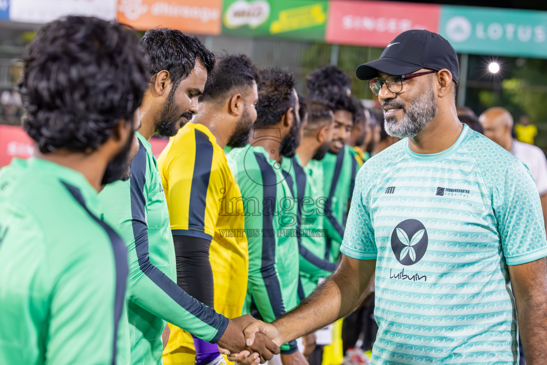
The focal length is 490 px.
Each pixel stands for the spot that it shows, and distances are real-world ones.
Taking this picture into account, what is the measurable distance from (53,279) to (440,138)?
1564 millimetres

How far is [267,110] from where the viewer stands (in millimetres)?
3268

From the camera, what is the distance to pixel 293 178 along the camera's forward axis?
3742 millimetres

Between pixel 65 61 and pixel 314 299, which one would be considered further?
pixel 314 299

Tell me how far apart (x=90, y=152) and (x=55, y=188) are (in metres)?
0.12

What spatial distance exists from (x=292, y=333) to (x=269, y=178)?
1023mm

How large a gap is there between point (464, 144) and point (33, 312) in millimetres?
1606

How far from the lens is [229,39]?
10594 mm

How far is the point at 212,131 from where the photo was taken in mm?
2742

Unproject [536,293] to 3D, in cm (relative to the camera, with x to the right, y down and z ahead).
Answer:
(92, 39, 172)

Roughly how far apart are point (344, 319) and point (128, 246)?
15.0 feet

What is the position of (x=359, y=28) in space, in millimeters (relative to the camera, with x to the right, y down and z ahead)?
(1797, -3210, 10266)

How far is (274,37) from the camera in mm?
10508

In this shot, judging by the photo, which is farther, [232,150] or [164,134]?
[232,150]

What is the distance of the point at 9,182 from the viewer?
969 mm

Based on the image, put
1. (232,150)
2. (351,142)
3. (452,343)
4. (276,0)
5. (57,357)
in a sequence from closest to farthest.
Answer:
(57,357)
(452,343)
(232,150)
(351,142)
(276,0)

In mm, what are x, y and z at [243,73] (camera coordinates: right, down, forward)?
(-173, -630, 2855)

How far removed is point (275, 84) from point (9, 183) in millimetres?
2495

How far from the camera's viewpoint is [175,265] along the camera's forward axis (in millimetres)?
1981

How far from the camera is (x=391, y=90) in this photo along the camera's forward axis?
2055 millimetres

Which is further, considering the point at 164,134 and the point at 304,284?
the point at 304,284

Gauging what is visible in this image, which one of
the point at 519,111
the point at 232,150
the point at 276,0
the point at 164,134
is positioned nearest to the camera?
the point at 164,134

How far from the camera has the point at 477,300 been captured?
1.76 metres
